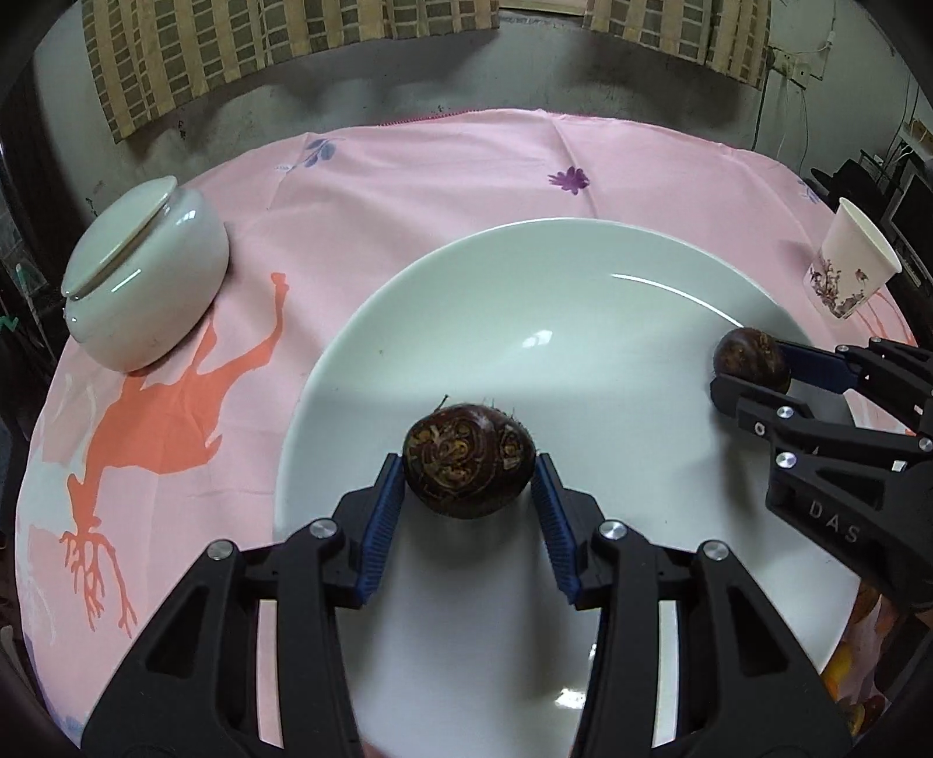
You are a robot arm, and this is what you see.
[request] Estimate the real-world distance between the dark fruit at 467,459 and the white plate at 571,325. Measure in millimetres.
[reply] roughly 85 mm
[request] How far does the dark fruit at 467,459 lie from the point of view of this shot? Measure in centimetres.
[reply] It's 10.8 cm away.
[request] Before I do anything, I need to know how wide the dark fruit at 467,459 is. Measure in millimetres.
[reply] Something like 42 mm.
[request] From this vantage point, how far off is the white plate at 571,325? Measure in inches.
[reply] The camera is 6.3 in from the white plate at 571,325.
